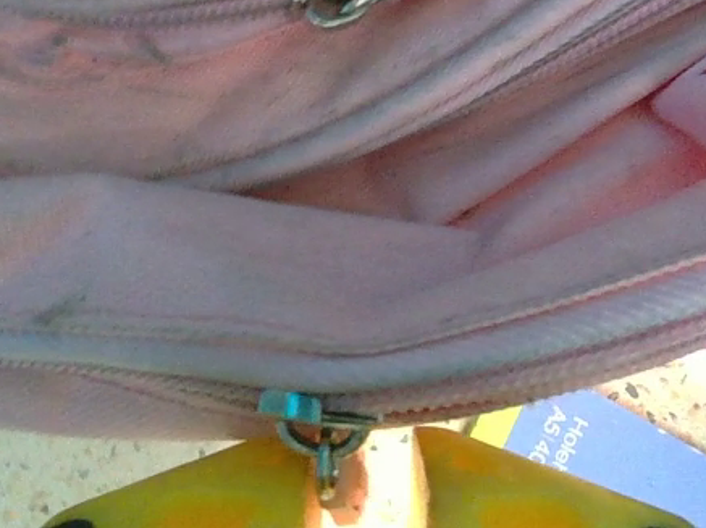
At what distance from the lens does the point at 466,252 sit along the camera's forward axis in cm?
8.4

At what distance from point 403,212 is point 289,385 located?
30 mm

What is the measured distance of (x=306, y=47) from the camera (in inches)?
3.31

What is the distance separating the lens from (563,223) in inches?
3.29

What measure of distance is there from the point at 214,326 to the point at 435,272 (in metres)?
0.029

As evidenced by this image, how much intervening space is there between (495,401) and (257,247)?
36mm

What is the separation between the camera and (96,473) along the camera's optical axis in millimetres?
156

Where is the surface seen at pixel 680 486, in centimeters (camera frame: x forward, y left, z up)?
(17.9, -9.2, -6.3)

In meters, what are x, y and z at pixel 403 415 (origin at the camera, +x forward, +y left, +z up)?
(0.083, -0.006, -0.020)

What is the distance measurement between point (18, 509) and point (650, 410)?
169 mm

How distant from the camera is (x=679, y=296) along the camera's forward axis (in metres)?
0.072

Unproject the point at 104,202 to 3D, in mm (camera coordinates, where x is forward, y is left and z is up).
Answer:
(74, 29, 7)

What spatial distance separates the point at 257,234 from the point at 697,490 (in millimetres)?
163

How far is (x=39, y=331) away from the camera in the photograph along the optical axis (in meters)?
0.072

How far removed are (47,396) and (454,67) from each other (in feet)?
0.227

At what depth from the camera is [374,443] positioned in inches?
6.59

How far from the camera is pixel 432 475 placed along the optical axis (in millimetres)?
76

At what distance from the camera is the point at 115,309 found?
0.239 feet
